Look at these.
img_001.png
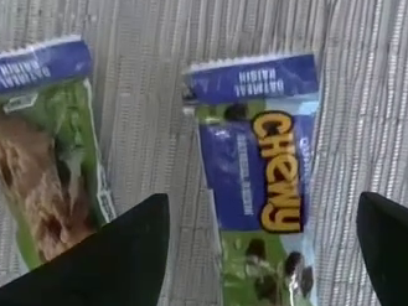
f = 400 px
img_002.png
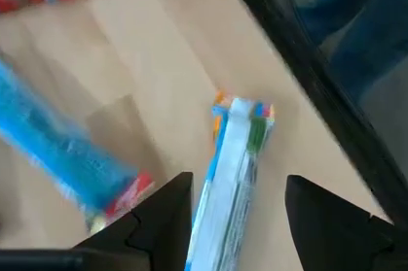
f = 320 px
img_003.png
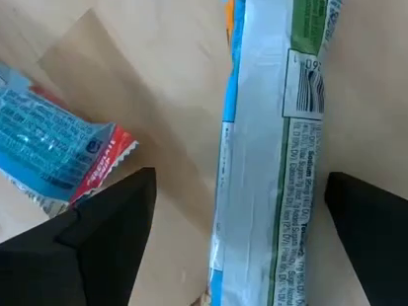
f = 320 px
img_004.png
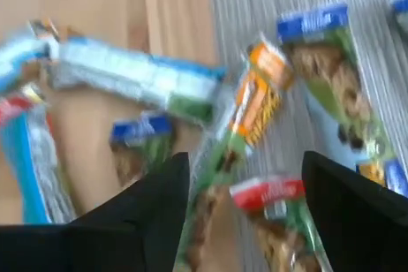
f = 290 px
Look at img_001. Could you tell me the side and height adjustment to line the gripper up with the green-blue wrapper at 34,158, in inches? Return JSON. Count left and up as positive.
{"left_in": 2.7, "up_in": 0.3}
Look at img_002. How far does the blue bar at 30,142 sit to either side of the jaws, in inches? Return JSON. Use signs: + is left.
{"left_in": 4.5}
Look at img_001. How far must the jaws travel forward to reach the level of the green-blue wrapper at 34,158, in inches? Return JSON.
{"answer_in": 0.5}
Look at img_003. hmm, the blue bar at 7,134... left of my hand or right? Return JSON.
{"answer": "left"}
